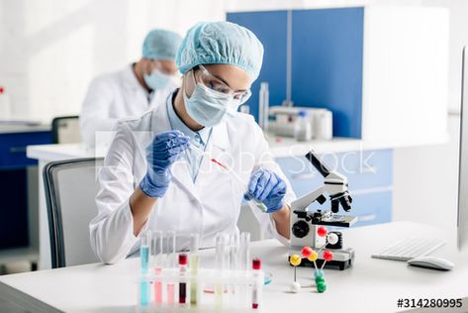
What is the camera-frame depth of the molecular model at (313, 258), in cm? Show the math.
Opposite edges: (318, 226), (304, 288)
Actual span parallel to the image plane ≈ 14.7 cm
Span in the image = √((318 − 304)² + (288 − 226)²) = 64 px
Focal length ≈ 780 px
Depth = focal length × actual span ÷ span in the image = 780 × 14.7 ÷ 64 = 179.2 cm
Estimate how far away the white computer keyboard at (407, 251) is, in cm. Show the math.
Opposite edges: (376, 258), (441, 240)
Actual span parallel to the image plane ≈ 17.9 cm
Span in the image = √((441 − 376)² + (258 − 240)²) = 67 px
Depth = focal length × actual span ÷ span in the image = 780 × 17.9 ÷ 67 = 208.4 cm
